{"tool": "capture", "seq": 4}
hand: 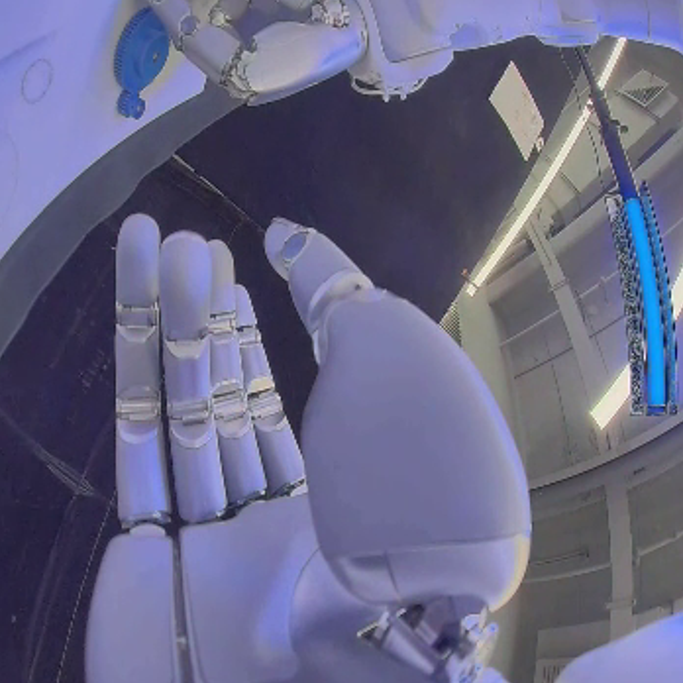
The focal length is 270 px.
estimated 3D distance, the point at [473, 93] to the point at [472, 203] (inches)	14.0
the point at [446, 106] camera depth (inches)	31.5
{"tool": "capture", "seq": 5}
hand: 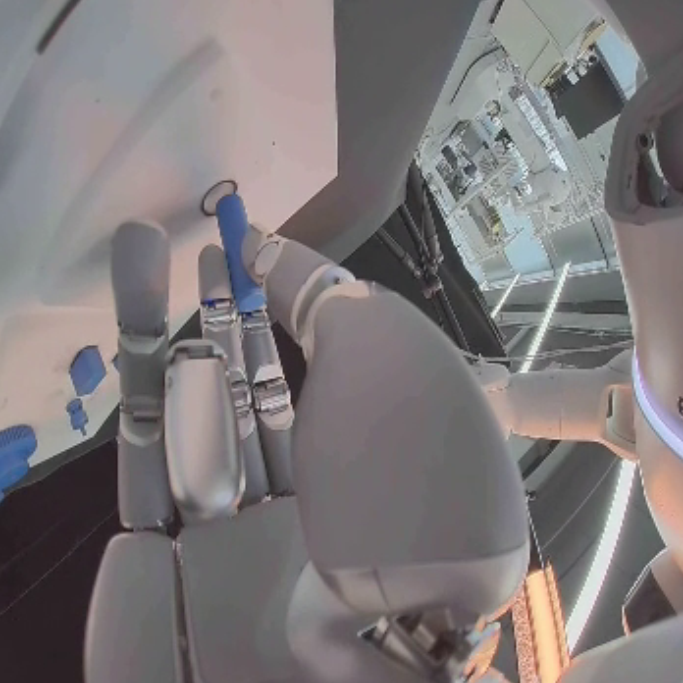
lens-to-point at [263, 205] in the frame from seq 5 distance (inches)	6.6
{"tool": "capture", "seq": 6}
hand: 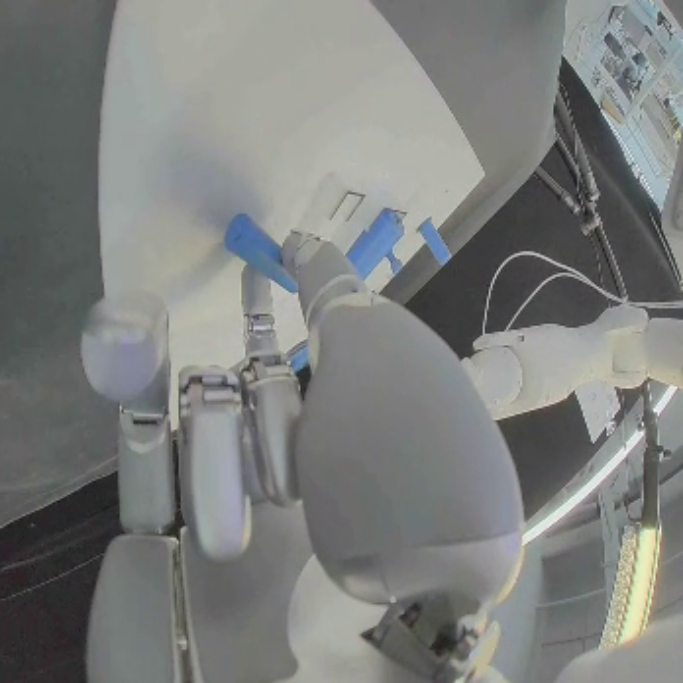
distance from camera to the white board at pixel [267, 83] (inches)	2.8
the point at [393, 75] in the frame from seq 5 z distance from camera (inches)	5.7
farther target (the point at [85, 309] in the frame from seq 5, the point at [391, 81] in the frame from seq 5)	point at [391, 81] in the frame from seq 5
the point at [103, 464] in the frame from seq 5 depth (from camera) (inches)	22.4
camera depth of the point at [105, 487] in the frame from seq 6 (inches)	22.3
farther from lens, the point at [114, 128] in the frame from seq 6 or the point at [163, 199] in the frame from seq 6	point at [163, 199] in the frame from seq 6
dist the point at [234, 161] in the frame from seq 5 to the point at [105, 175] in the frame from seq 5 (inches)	2.5
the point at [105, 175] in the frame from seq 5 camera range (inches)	2.3
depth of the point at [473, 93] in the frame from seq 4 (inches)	30.6
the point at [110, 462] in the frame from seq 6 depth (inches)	9.9
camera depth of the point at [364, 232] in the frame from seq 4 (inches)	38.1
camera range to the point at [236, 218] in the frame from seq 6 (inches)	4.3
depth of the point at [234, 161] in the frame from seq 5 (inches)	4.4
